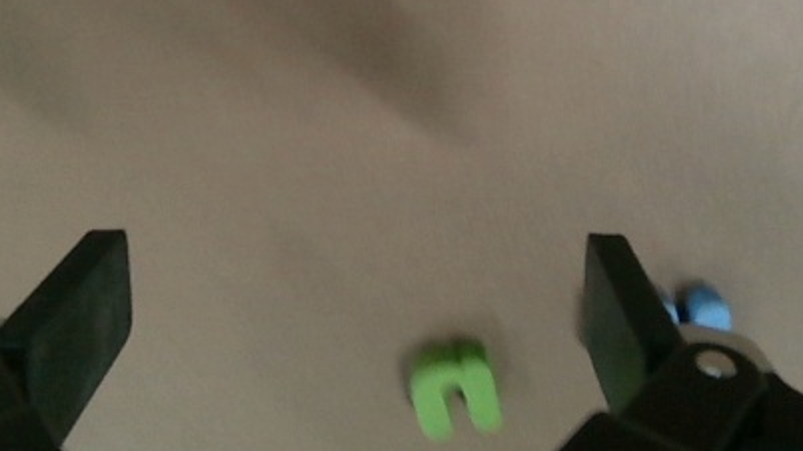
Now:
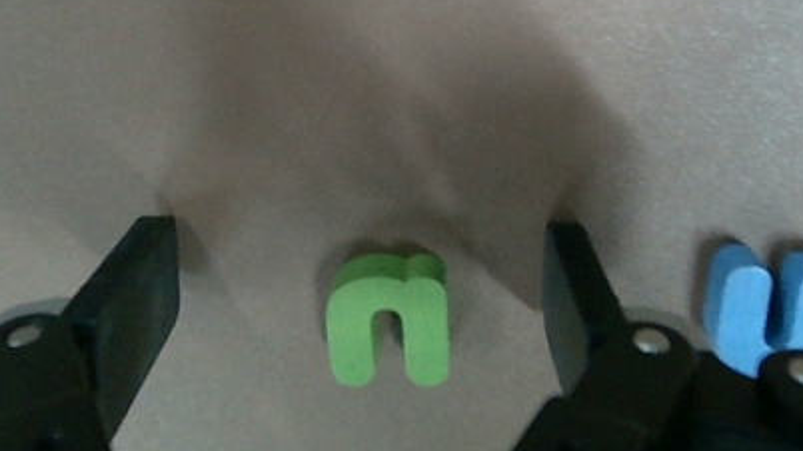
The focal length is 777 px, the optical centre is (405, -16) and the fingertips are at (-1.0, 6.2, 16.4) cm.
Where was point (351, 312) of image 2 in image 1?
[427, 389]
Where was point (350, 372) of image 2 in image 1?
[435, 430]
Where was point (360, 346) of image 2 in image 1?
[438, 411]
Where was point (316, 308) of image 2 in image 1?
[403, 390]
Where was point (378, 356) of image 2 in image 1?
[452, 416]
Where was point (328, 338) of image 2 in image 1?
[415, 409]
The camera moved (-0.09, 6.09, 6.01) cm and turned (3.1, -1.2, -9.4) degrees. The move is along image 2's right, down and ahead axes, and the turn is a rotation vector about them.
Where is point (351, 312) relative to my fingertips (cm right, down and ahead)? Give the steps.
Same point in image 1: (427, 389)
Lens distortion: small
Without the rotation = (427, 389) rotated by (-3.1, 1.2, 9.4) degrees = (372, 443)
Shift in y = 443 − 312 = 131 px
Pixels from centre = 443 − (-16) = 459 px
Depth = (focal length × move down − pixels from centre × move ahead) ÷ shift = (777 × 6.09 − 459 × 6.01) ÷ 131 = (4731.93 − 2758.59) ÷ 131 = 1973.34 ÷ 131 = 15.1 cm
Right of the camera = (x − centre x) × depth ÷ focal length = (351 − 405) × 15.1 ÷ 777 = -1.0 cm
Down from the camera = (y − centre y) × depth ÷ focal length = (312 − (-16)) × 15.1 ÷ 777 = 6.4 cm
From the fingertips = (right, down, depth) − fingertips = (-1.0, 6.4, 15.1) − (-1.0, 6.2, 16.4) = (0.0, 0.2, -1.3) cm
Would closing now pinch that exact spot? yes
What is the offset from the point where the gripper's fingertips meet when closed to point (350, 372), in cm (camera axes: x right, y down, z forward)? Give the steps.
Same point in image 1: (435, 430)
Lens distortion: small
Without the rotation = (435, 430) rotated by (-3.1, 1.2, 9.4) degrees = (373, 488)
Shift in y = 488 − 372 = 116 px
Pixels from centre = 488 − (-16) = 504 px
Depth = (focal length × move down − pixels from centre × move ahead) ÷ shift = (777 × 6.09 − 504 × 6.01) ÷ 116 = (4731.93 − 3029.04) ÷ 116 = 1702.89 ÷ 116 = 14.7 cm
Right of the camera = (x − centre x) × depth ÷ focal length = (350 − 405) × 14.7 ÷ 777 = -1.0 cm
Down from the camera = (y − centre y) × depth ÷ focal length = (372 − (-16)) × 14.7 ÷ 777 = 7.3 cm
From the fingertips = (right, down, depth) − fingertips = (-1.0, 7.3, 14.7) − (-1.0, 6.2, 16.4) = (0.0, 1.1, -1.7) cm
Would closing now pinch that exact spot? maybe
